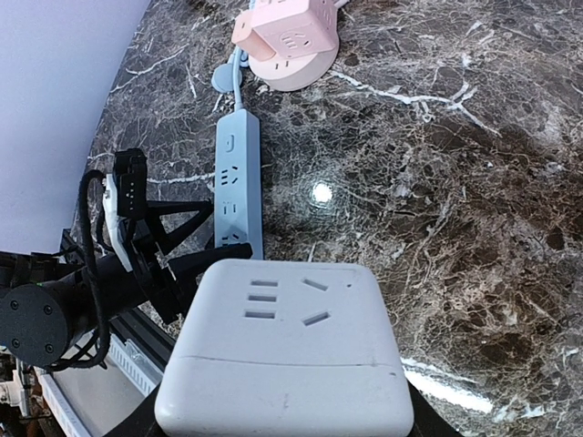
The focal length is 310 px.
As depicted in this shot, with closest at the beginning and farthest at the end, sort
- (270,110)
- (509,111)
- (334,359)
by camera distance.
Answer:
1. (334,359)
2. (509,111)
3. (270,110)

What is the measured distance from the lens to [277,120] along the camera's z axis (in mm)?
324

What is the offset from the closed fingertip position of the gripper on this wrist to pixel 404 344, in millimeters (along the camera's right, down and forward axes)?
(97, 48, 131)

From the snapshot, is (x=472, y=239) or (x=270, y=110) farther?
(x=270, y=110)

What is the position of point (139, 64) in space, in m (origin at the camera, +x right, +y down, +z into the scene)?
(-0.297, -0.322, 0.547)

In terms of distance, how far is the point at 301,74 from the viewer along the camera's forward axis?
289 millimetres

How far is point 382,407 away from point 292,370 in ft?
0.07

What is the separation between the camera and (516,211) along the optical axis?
19.1 centimetres

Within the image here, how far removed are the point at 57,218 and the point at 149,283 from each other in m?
0.59

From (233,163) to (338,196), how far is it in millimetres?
112

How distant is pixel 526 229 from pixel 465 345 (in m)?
0.10

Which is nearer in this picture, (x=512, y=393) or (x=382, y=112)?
(x=512, y=393)

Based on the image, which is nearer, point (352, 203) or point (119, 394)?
point (119, 394)

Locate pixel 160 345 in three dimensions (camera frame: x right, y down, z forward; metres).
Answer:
(-0.167, 0.172, 0.382)

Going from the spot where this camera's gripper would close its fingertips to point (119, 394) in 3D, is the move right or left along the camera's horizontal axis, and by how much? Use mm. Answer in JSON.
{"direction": "left", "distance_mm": 44}

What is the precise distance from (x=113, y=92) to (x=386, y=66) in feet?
2.00

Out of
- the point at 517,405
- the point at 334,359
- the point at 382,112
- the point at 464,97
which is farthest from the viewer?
the point at 382,112

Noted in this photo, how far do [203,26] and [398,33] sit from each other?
1.096 feet

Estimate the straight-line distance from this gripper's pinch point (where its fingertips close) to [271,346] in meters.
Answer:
0.03

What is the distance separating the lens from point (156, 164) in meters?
0.44

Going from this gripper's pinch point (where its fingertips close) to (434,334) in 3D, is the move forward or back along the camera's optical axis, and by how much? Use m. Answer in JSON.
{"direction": "forward", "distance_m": 0.119}

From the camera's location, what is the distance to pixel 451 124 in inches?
8.90

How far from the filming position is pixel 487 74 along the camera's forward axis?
210mm

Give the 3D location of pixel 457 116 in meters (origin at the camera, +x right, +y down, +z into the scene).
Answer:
(0.146, -0.086, 0.223)

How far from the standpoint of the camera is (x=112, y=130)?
560mm

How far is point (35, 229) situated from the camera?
58.0 cm

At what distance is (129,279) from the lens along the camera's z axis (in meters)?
0.24
